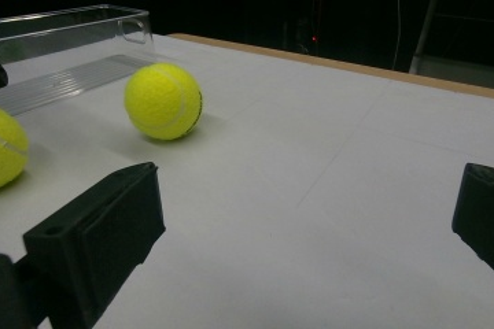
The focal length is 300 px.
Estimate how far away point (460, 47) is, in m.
1.323
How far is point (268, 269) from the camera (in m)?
0.165
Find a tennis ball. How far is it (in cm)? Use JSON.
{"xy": [162, 88], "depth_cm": 23.5}
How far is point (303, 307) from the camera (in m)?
0.147
